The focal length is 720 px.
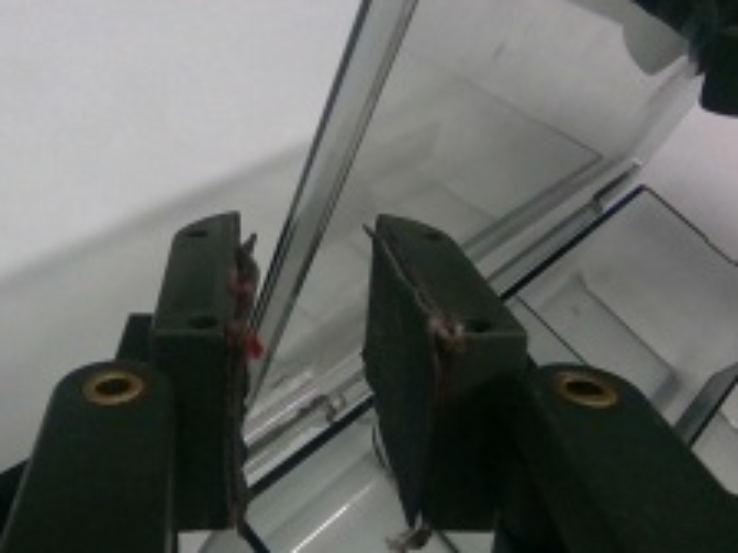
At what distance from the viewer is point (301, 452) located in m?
0.140

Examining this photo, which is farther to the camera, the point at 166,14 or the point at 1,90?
the point at 166,14

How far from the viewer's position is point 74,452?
0.062 meters

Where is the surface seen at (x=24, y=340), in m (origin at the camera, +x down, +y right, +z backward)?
(0.017, -0.090, -0.175)

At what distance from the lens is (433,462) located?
0.256ft

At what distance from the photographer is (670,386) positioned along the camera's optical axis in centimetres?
26.3

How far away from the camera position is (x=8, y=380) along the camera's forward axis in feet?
0.549

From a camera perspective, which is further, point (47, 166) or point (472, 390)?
point (47, 166)

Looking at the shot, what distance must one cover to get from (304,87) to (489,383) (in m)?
0.230

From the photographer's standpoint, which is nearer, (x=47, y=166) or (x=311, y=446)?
(x=311, y=446)

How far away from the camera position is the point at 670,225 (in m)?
0.324

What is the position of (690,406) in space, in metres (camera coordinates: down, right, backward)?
(0.040, 0.098, -0.245)

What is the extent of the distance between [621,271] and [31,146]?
220 mm

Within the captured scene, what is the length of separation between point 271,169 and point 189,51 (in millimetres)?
66

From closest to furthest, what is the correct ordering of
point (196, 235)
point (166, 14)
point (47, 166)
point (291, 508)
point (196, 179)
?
point (196, 235) → point (291, 508) → point (47, 166) → point (196, 179) → point (166, 14)

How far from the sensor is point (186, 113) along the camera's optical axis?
0.820ft

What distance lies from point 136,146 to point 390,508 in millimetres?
139

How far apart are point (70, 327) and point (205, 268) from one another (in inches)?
4.31

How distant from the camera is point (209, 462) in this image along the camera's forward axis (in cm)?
7.8

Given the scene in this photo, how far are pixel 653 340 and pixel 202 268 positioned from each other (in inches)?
8.69

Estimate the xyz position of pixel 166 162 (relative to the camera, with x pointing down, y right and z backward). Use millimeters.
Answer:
(-38, -68, -232)

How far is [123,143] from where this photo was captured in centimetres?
22.9

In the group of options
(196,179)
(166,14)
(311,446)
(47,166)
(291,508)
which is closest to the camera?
(311,446)
